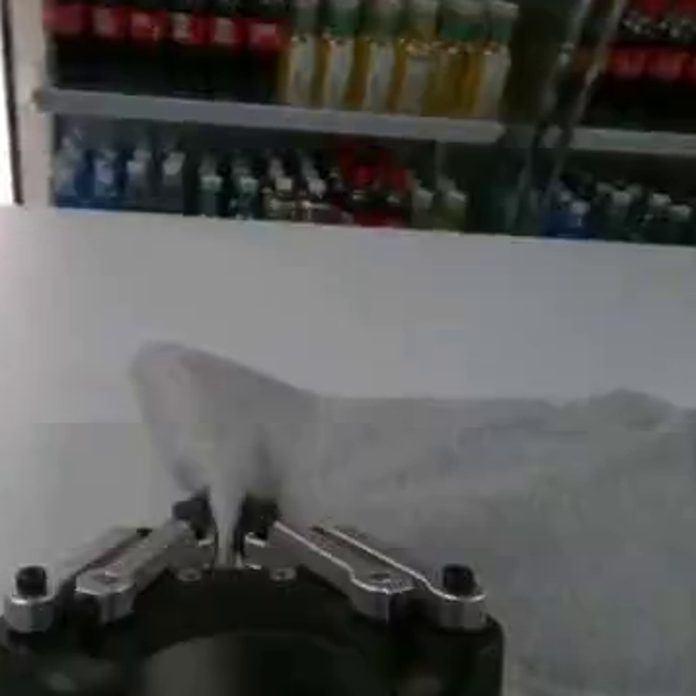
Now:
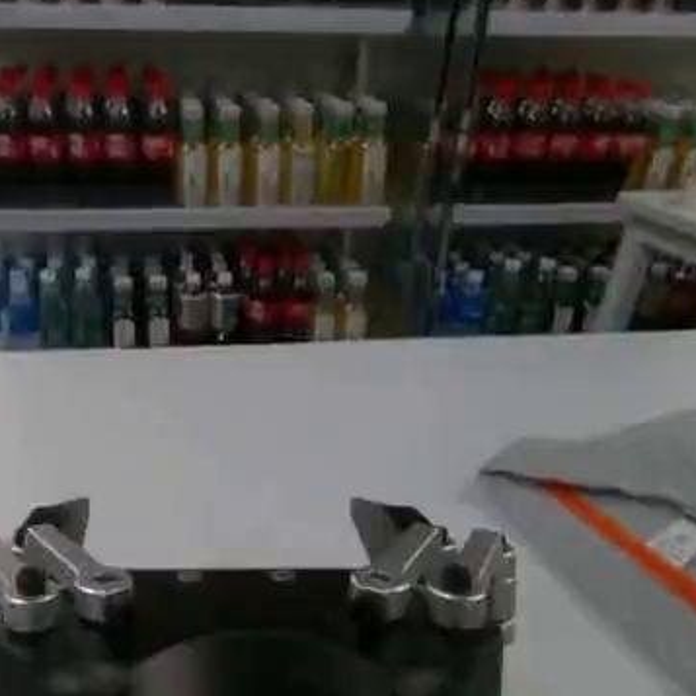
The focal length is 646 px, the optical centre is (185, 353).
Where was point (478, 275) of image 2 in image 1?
[582, 206]
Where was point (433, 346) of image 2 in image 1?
[612, 251]
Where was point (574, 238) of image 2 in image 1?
[685, 178]
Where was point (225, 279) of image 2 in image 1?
[316, 188]
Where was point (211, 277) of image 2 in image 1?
[301, 185]
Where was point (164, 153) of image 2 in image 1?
[271, 43]
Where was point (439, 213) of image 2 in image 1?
[557, 135]
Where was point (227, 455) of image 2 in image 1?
[429, 332]
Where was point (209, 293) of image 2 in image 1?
[299, 201]
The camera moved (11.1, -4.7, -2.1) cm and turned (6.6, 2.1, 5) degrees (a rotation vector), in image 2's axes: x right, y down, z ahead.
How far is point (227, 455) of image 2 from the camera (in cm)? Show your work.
Same point in image 1: (429, 332)
Lens distortion: small
With the camera's turn undone = (429, 332) rotated by (-6.6, -2.1, -5) degrees = (403, 386)
Shift in x = 403 - 227 = 176 px
Pixels from centre = 403 - 185 = 218 px
Depth = (focal length * move right - pixels from centre * move ahead) / shift = (646 * 11.1 - 218 * (-2.1)) / 176 = (7170.6 - (-457.8)) / 176 = 7628.4 / 176 = 43.3 cm
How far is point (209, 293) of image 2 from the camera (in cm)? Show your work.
Same point in image 1: (299, 201)
Lens distortion: small
With the camera's turn undone = (299, 201) rotated by (-6.6, -2.1, -5) degrees = (263, 270)
Shift in x = 263 - 209 = 54 px
Pixels from centre = 263 - 185 = 78 px
Depth = (focal length * move right - pixels from centre * move ahead) / shift = (646 * 11.1 - 78 * (-2.1)) / 54 = (7170.6 - (-163.8)) / 54 = 7334.4 / 54 = 135.8 cm
